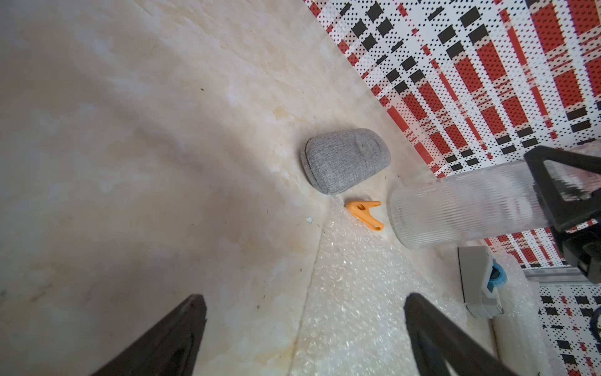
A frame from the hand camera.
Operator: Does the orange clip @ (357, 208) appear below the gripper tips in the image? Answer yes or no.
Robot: no
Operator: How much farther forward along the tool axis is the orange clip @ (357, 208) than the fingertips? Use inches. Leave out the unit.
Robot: 5.9
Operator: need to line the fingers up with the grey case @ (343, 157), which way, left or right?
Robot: right
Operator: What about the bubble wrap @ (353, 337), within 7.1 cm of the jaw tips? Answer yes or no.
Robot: no
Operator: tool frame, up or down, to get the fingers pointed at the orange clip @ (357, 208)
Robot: down
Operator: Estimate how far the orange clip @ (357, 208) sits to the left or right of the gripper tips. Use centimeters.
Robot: right 6.5
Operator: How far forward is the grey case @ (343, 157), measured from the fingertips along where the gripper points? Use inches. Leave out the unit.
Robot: 5.5
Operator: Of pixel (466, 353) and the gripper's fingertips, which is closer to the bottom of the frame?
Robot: pixel (466, 353)
